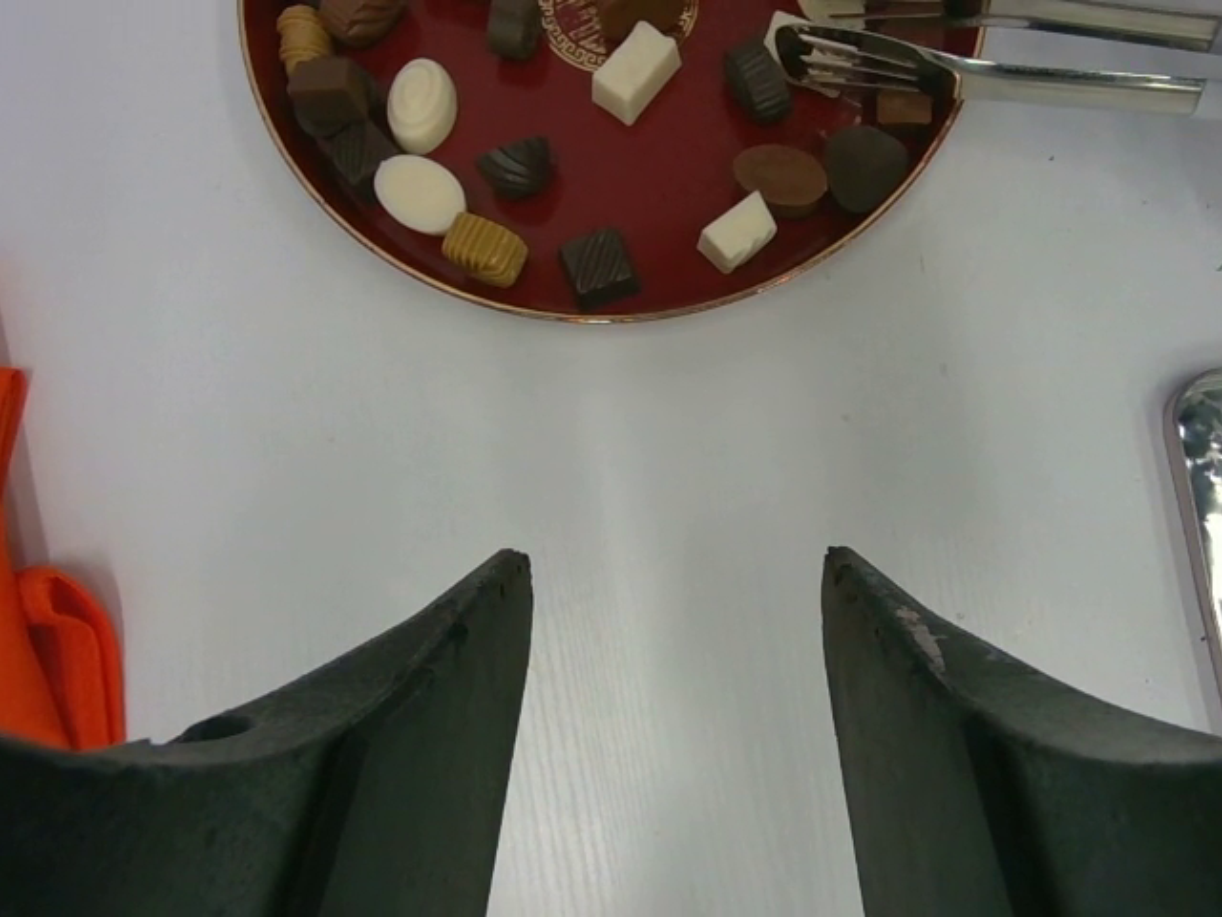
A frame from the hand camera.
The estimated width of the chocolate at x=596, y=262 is 24 mm.
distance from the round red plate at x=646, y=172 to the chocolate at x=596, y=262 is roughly 49 mm
